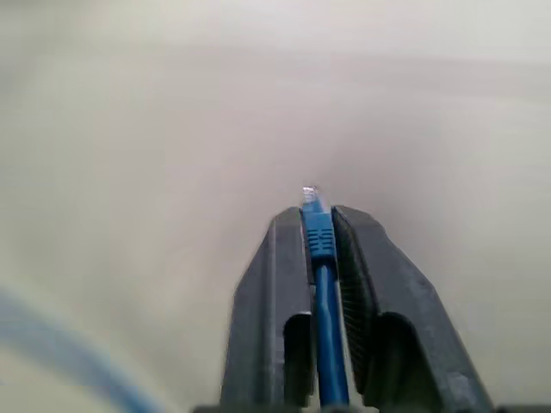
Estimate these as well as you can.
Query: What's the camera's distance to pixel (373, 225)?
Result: That's 7.9 cm.
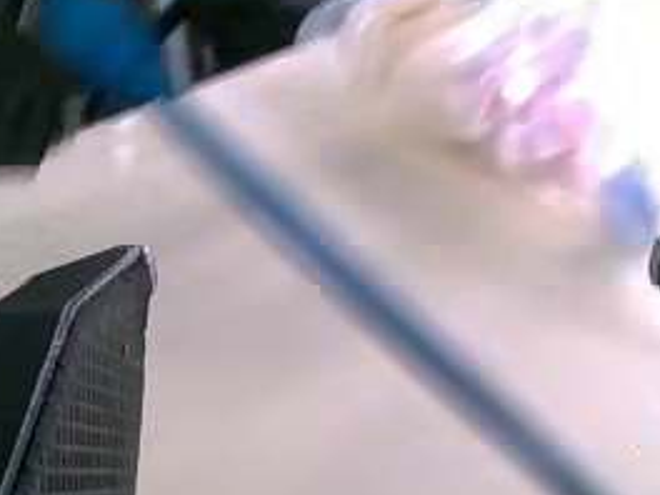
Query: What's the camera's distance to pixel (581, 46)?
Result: That's 52.8 cm.
